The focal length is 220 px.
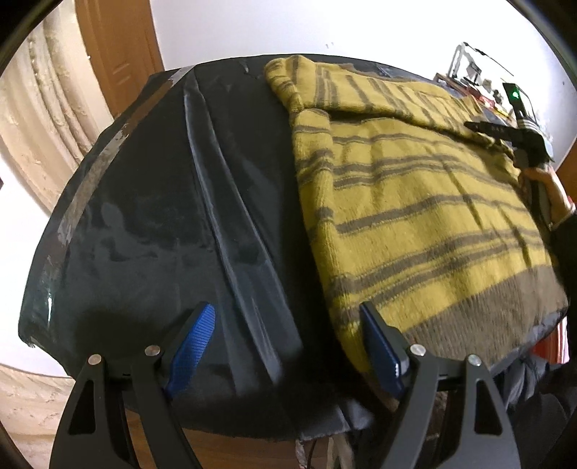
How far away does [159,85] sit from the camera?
1.105 feet

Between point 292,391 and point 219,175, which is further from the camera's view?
point 219,175

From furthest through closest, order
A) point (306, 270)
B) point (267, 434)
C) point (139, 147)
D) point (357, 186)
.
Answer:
point (139, 147), point (357, 186), point (306, 270), point (267, 434)

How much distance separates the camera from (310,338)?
0.440 ft

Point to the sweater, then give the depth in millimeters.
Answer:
(414,217), 166 millimeters

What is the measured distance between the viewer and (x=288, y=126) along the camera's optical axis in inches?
9.40

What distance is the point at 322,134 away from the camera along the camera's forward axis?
0.19 m

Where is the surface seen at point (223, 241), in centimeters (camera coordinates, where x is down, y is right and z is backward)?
(-0.5, -4.6, -16.5)

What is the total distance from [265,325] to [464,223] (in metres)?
0.19

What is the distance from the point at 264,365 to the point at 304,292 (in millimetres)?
55

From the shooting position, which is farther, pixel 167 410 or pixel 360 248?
pixel 360 248

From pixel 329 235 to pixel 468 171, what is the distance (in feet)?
0.71

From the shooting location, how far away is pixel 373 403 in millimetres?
113

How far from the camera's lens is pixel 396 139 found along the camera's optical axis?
213 mm

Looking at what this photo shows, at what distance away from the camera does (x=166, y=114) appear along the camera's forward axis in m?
0.26

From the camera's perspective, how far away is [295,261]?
15.9 centimetres

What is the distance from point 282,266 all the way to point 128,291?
0.12 meters

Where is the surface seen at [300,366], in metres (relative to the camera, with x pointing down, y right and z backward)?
(0.074, 0.010, -0.126)
